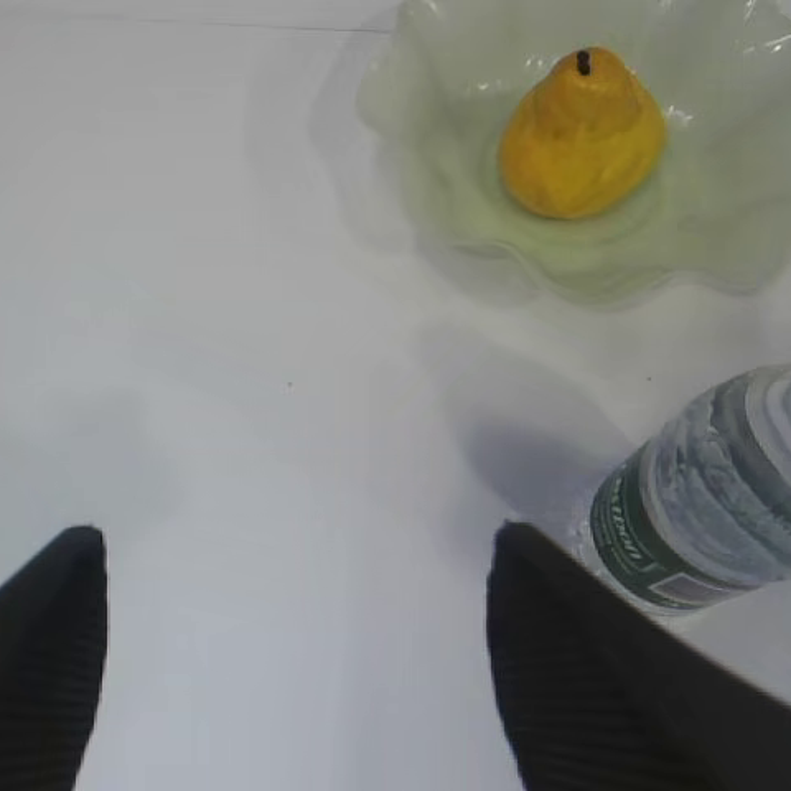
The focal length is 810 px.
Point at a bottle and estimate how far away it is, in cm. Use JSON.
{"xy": [697, 523], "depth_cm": 24.1}
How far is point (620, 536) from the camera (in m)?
0.287
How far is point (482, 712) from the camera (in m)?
0.314
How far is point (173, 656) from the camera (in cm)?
32.7
